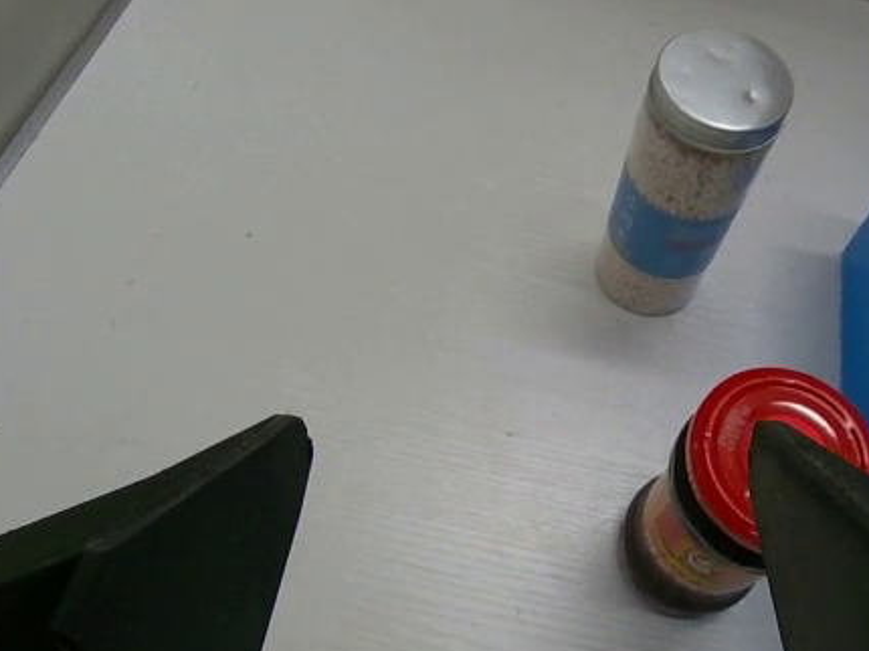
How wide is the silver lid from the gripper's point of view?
2.2in
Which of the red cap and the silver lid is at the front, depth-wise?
the red cap
